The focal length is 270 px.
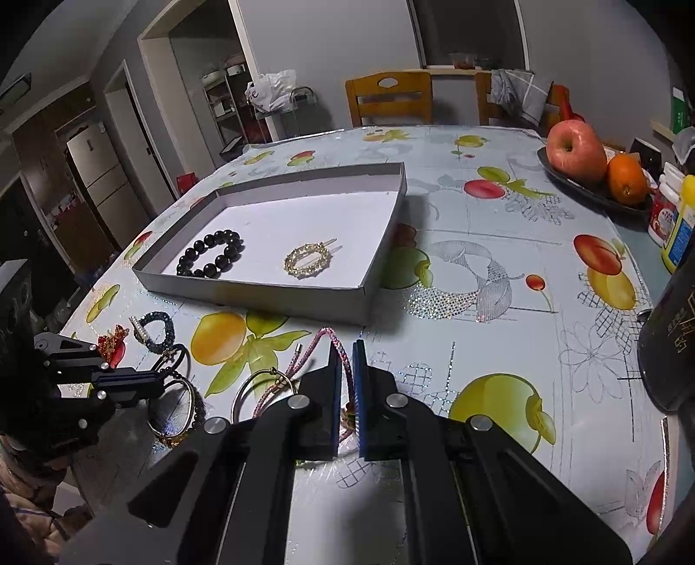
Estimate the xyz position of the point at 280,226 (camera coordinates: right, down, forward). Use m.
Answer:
(-0.074, -0.067, 0.297)

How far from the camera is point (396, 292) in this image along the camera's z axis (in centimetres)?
19.2

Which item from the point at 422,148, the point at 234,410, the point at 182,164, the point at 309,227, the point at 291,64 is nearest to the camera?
the point at 234,410

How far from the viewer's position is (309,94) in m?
1.102

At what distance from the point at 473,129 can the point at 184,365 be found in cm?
64.5

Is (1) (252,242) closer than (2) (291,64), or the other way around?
(1) (252,242)

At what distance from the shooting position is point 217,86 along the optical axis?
72.24 inches

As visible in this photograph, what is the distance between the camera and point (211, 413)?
14.7cm

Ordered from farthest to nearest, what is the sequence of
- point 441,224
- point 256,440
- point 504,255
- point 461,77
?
point 461,77 > point 441,224 > point 504,255 > point 256,440

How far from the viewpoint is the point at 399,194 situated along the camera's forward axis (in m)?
0.228

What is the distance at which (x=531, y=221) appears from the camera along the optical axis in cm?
21.8

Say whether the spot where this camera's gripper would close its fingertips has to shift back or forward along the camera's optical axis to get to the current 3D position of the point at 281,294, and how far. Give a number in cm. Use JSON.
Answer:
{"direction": "forward", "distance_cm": 4.2}

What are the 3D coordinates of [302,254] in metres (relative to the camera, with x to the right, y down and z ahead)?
(-0.040, -0.028, 0.245)

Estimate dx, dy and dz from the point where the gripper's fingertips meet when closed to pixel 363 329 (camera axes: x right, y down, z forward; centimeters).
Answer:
(1.1, -0.7, 4.5)

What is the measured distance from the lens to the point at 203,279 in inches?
7.56

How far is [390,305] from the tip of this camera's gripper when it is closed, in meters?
0.066

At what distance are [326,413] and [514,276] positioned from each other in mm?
175

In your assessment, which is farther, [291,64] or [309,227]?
[291,64]

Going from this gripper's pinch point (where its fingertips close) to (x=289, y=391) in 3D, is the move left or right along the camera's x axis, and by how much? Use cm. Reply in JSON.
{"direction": "left", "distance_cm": 3.5}

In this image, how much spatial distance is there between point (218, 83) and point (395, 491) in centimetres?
289.3

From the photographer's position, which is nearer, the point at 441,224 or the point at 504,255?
the point at 504,255

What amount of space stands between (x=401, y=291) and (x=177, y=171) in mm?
2743

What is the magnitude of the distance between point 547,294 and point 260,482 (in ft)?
0.673

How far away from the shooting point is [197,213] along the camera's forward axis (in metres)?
0.350

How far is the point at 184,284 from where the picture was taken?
0.212 m

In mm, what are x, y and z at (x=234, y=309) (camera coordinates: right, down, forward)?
(-94, 21, 215)
